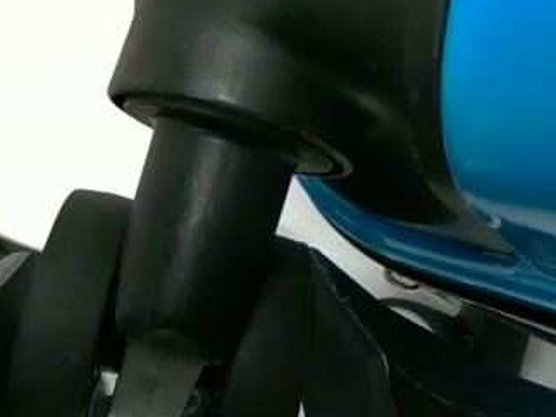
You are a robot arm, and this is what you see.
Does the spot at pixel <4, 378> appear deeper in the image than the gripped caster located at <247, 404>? no
